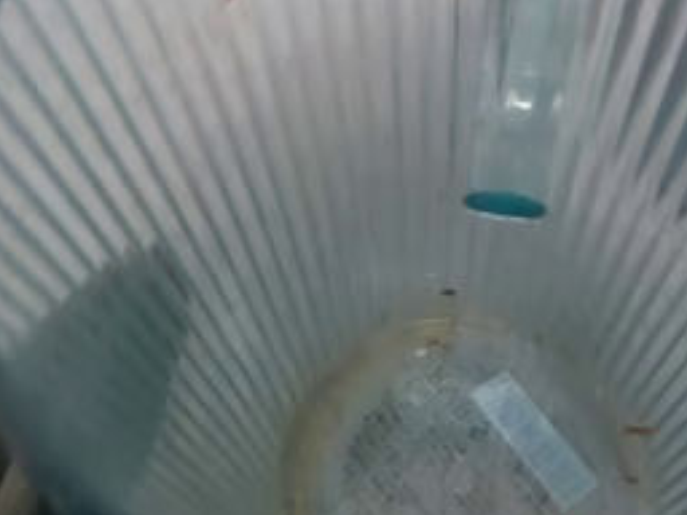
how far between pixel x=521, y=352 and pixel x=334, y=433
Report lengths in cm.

about 3.8 centimeters

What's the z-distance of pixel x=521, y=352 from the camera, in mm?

about 162 millimeters

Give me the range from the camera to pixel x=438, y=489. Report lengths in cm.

about 15.4 centimeters

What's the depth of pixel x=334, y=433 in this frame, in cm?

about 15.6 centimeters

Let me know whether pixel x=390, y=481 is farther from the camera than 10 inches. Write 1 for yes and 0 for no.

0

